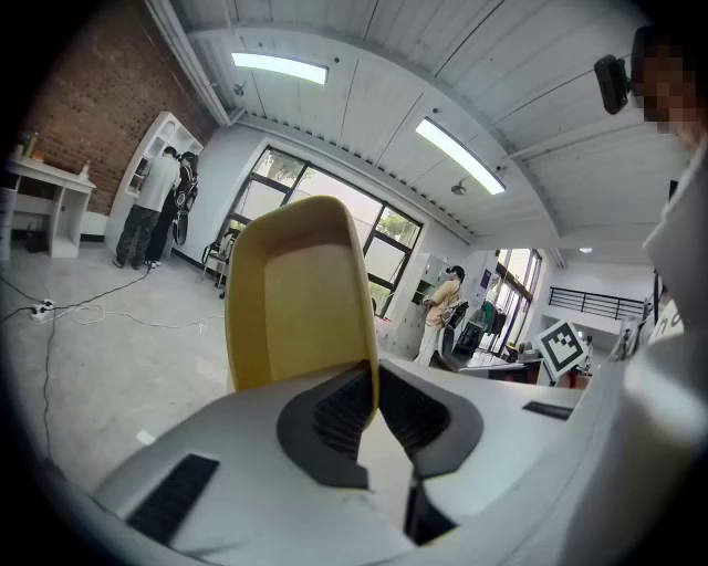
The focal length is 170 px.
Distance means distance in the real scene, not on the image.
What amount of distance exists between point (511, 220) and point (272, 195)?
4063mm

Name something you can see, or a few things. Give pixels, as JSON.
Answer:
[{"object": "container", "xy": [298, 291]}]

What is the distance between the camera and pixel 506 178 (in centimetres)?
145.5

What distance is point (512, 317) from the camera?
4.36 m

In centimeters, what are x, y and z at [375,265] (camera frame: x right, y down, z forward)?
(25.1, -23.1, 313.8)

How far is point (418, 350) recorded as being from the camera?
105.08 inches

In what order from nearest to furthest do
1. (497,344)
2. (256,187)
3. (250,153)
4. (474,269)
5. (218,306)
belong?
(218,306) → (250,153) → (256,187) → (474,269) → (497,344)

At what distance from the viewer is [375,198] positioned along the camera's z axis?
2.97 metres

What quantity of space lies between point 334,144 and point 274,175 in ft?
3.86

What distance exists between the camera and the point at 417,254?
9.594 ft

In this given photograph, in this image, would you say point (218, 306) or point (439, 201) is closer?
point (218, 306)

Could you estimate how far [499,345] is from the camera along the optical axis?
4.34m

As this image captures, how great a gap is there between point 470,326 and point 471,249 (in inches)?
70.66

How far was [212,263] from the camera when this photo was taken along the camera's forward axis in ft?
6.93

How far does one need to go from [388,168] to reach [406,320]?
98.54 inches

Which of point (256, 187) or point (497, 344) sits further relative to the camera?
point (497, 344)

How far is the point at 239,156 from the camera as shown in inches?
79.06

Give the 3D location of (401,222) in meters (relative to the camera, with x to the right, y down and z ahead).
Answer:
(0.767, -1.099, 3.178)
